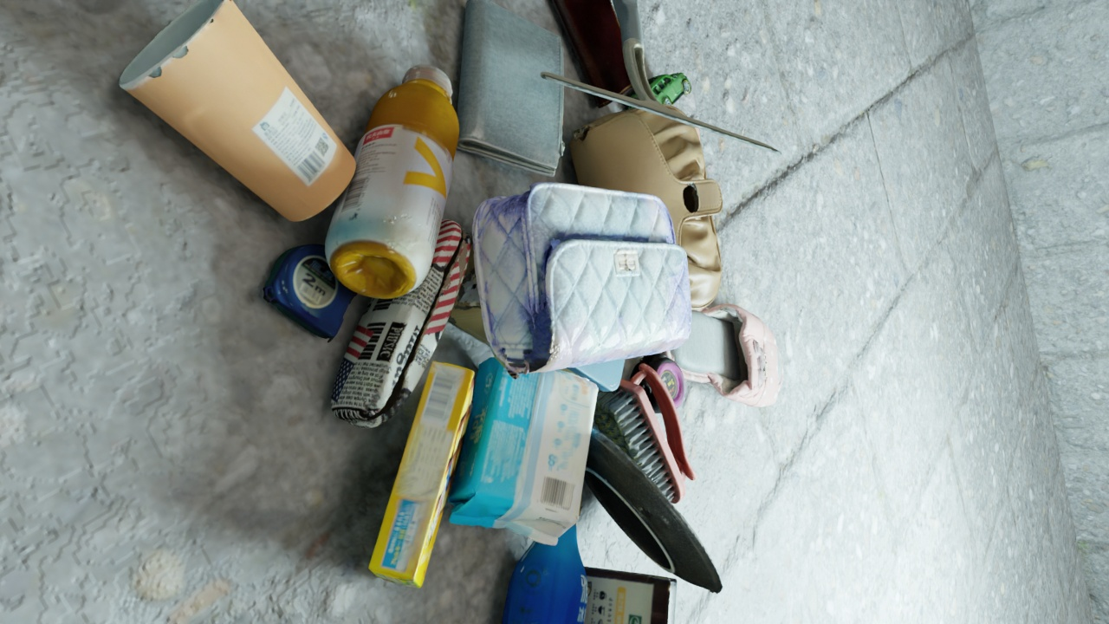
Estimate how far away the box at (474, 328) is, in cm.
67.1
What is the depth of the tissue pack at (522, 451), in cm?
61.5
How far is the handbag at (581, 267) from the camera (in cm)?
61.2
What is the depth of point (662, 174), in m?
0.715
